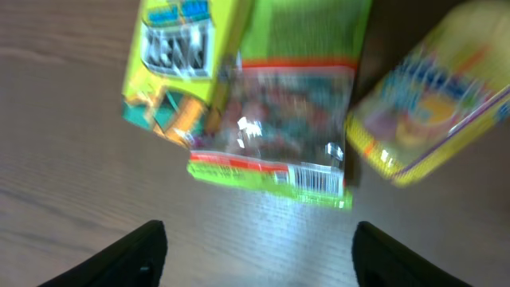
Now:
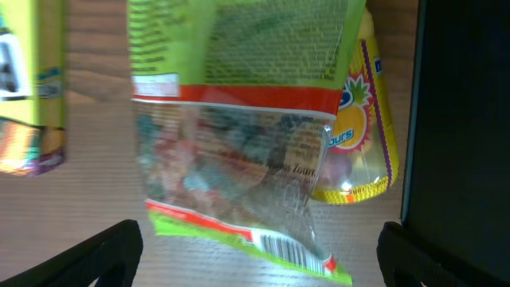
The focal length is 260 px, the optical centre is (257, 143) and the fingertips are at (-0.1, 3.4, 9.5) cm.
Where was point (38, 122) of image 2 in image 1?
[209, 101]
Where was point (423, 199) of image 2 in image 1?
out of view
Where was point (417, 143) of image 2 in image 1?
out of view
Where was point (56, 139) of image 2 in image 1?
[215, 119]
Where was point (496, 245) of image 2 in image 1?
out of view
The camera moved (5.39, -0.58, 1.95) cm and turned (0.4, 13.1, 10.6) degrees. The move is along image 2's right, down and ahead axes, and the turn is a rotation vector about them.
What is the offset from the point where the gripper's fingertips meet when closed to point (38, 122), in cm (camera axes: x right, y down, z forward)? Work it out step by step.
Match in image 1: (209, 101)
Lens distortion: small
With the camera's turn undone = (209, 101) rotated by (-0.4, -13.1, -10.6) degrees = (137, 116)
Parallax in x = 137 - 38 = 99 px
Pixels from centre = 137 - 257 = -120 px
Depth = (focal length × move right - pixels from centre × move ahead) / parallax = (260 × 5.39 - (-120) × 1.95) / 99 = (1401.4 - (-234)) / 99 = 1635.4 / 99 = 16.5 cm
Right of the camera ≈ -14.1 cm
Down from the camera ≈ -1.4 cm
From the fingertips = (right, down, depth) - fingertips = (-14.1, -1.4, 16.5) - (-0.1, 3.4, 9.5) = (-14.0, -4.8, 7.0) cm
Between the fingers? no
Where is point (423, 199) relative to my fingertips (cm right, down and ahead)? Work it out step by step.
Match in image 1: out of view, so can't triangulate
Depth ≈ 16.0 cm
Right of the camera ≈ 10.4 cm
Down from the camera ≈ 3.5 cm
From the fingertips = (right, down, depth) - fingertips = (10.4, 3.5, 16.0) - (-0.1, 3.4, 9.5) = (10.5, 0.1, 6.5) cm
Between the fingers? no
